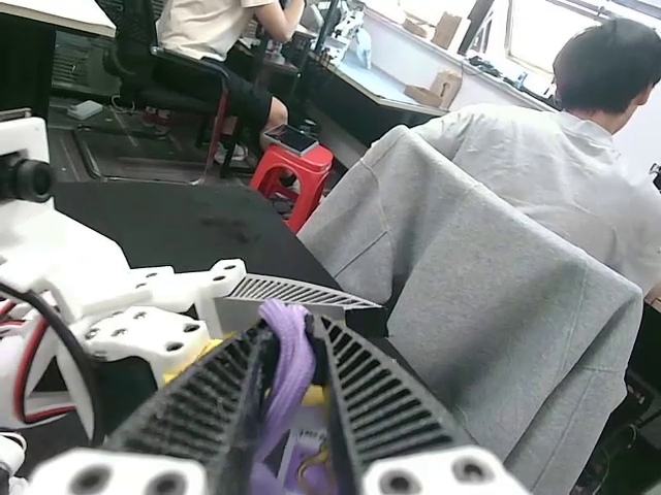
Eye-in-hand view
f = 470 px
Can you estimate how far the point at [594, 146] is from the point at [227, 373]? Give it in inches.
37.7 in.
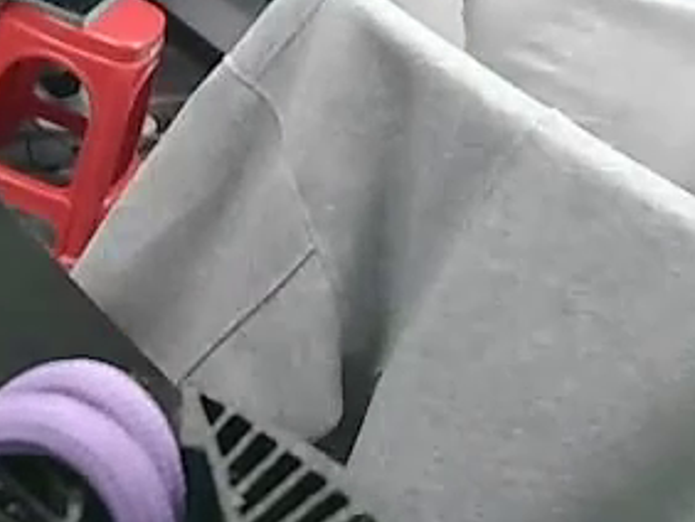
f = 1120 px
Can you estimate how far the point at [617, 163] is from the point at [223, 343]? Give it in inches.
11.5 in.
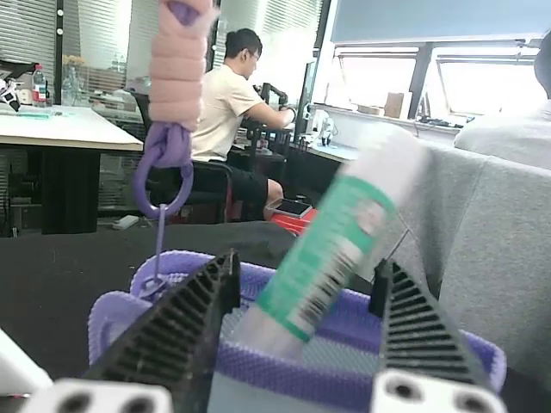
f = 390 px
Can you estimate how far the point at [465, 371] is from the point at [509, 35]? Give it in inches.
109.2 in.
